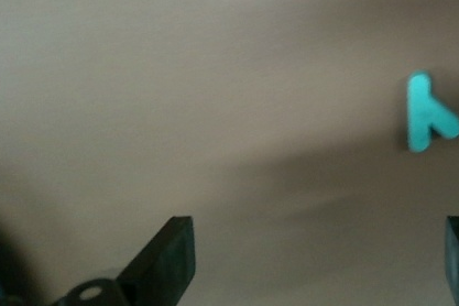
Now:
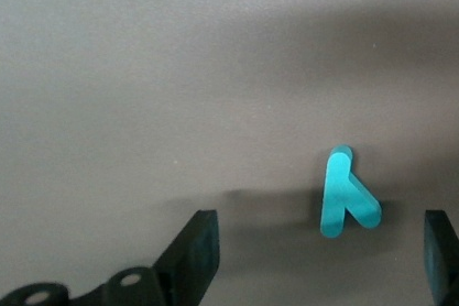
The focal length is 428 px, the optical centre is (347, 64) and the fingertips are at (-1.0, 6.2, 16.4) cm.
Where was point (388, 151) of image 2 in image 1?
out of view
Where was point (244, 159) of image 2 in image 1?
[325, 101]
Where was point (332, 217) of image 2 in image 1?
[418, 132]
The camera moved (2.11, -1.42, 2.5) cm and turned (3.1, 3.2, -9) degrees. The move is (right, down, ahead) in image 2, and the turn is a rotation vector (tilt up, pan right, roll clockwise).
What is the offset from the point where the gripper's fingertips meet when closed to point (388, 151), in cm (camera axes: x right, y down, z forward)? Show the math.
In image 1: out of view, so can't triangulate
Estimated depth ≈ 16.4 cm
Right of the camera = (x − centre x) × depth / focal length = (388 − 347) × 16.4 / 428 = 1.6 cm
Down from the camera = (y − centre y) × depth / focal length = (151 − 64) × 16.4 / 428 = 3.3 cm
Offset = (right, down, depth) − fingertips = (1.6, 3.3, 16.4) − (-1.0, 6.2, 16.4) = (2.6, -2.9, 0.0) cm
Is that point where the fingertips would close? no
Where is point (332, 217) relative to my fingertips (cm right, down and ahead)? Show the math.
In image 1: (418, 132)
Lens distortion: small
With the camera's turn undone = (418, 132) rotated by (-3.1, -3.2, 9) degrees = (381, 164)
Disparity in y = 164 − 217 = -53 px
Pixels from centre = 164 − 64 = 100 px
Depth = (focal length × move down − pixels from centre × move ahead) / disparity = (428 × (-1.42) − 100 × 2.5) / (-53) = (-607.76 − 250) / (-53) = -857.76 / (-53) = 16.2 cm
Right of the camera = (x − centre x) × depth / focal length = (332 − 347) × 16.2 / 428 = -0.6 cm
Down from the camera = (y − centre y) × depth / focal length = (217 − 64) × 16.2 / 428 = 5.8 cm
Offset = (right, down, depth) − fingertips = (-0.6, 5.8, 16.2) − (-1.0, 6.2, 16.4) = (0.4, -0.4, -0.2) cm
Is that point where the fingertips would close? yes
